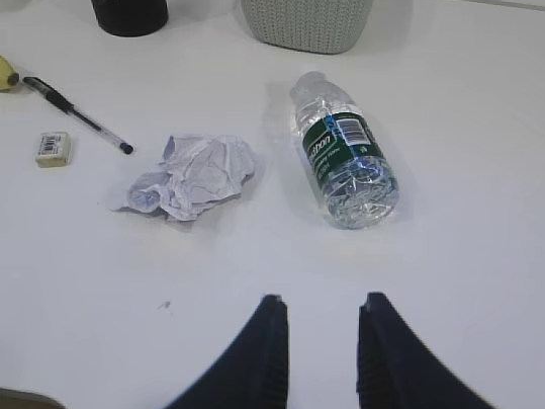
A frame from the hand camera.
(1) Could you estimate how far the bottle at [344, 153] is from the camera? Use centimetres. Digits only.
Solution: 39.5
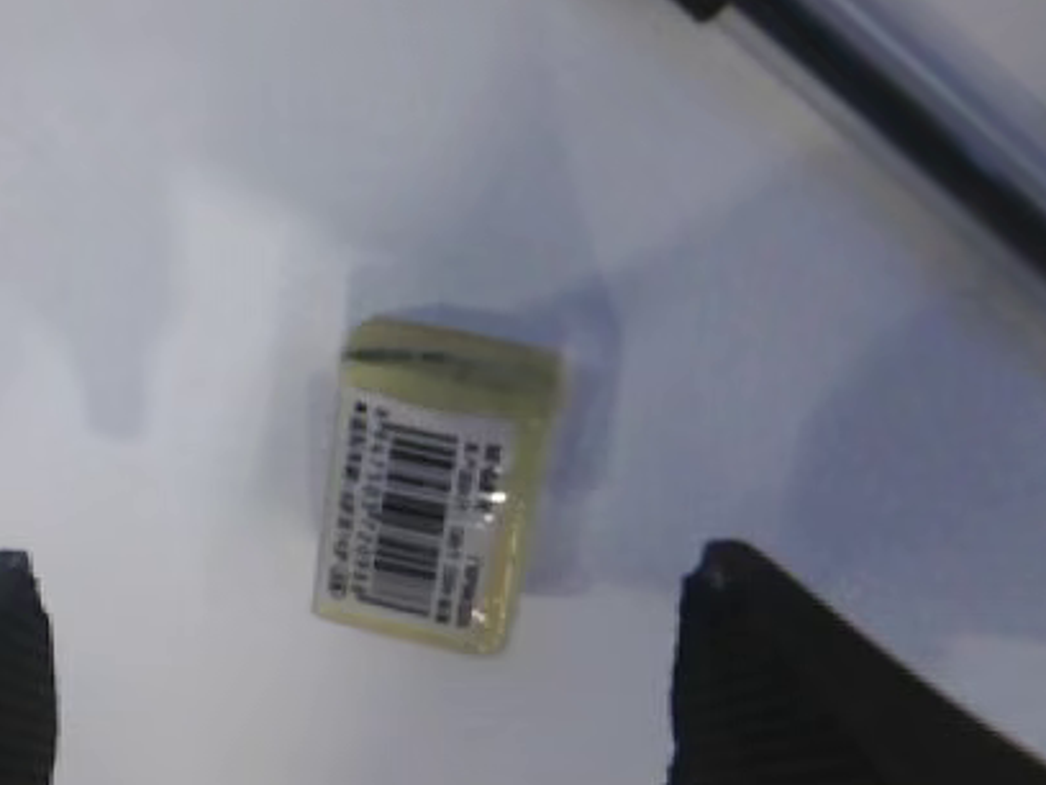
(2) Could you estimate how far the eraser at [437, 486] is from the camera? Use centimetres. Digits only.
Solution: 12.9
